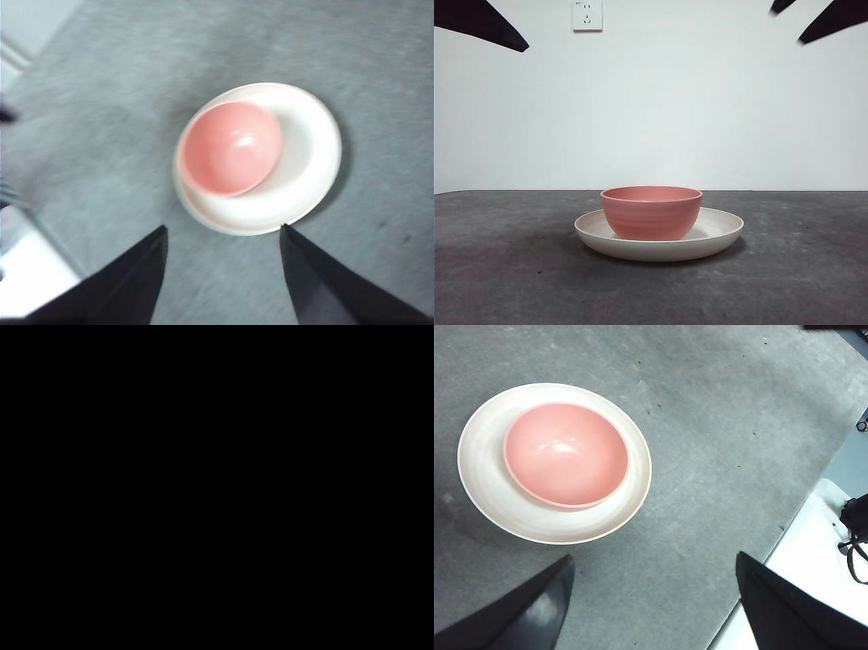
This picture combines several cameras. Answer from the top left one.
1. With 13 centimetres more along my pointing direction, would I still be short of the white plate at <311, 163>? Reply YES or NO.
YES
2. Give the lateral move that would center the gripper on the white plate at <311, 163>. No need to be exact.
Roughly 10 centimetres to the right for the white plate at <311, 163>.
